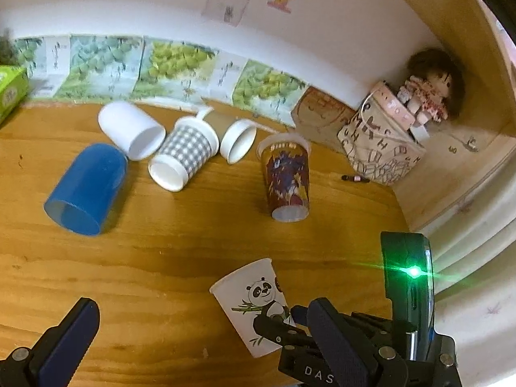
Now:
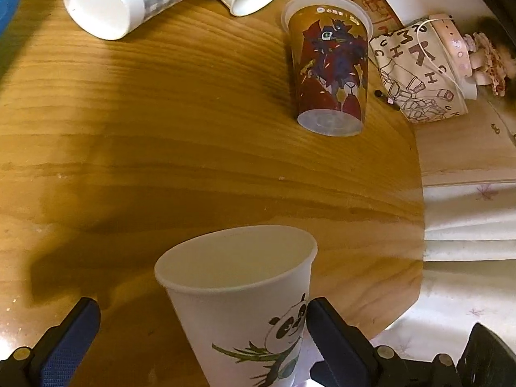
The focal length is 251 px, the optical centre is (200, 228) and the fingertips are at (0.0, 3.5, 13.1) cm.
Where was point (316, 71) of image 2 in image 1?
[274, 187]
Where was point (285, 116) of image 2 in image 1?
[265, 217]
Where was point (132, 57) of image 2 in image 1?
[183, 198]
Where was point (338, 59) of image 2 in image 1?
[284, 176]
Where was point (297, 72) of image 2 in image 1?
[268, 190]
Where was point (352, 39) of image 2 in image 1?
[291, 160]
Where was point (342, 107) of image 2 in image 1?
[289, 203]
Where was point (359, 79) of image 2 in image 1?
[298, 183]
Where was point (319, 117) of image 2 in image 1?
[281, 212]
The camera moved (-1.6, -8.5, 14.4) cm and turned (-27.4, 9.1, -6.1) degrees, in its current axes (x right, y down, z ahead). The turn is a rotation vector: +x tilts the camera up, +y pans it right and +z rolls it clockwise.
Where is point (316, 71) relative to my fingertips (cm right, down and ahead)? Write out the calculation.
Same point in image 1: (274, 187)
Lens distortion: too large to triangulate
Depth ≈ 13.9 cm
Right of the camera ≈ 8.3 cm
Down from the camera ≈ -11.2 cm
Offset = (right, down, depth) - fingertips = (8.3, -11.2, 13.9) - (0.0, 3.5, 13.1) = (8.3, -14.7, 0.8) cm
Between the fingers? no
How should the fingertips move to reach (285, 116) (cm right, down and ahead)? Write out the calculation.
Same point in image 1: (265, 217)
Lens distortion: too large to triangulate
Depth ≈ 17.5 cm
Right of the camera ≈ 6.7 cm
Down from the camera ≈ -8.8 cm
Offset = (right, down, depth) - fingertips = (6.7, -8.8, 17.5) - (0.0, 3.5, 13.1) = (6.7, -12.3, 4.4) cm
Between the fingers? no
